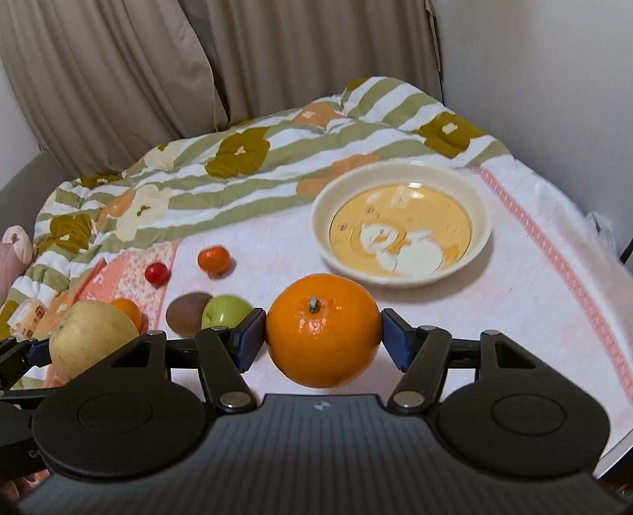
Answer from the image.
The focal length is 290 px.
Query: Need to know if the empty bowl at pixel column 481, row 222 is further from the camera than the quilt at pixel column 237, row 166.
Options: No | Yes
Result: No
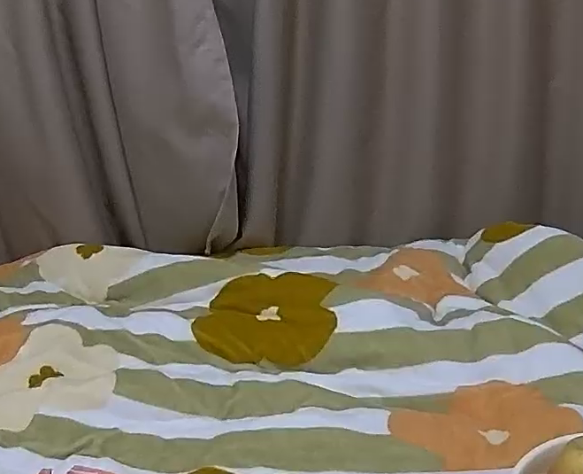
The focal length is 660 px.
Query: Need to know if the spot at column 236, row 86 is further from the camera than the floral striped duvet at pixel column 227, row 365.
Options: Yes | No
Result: Yes
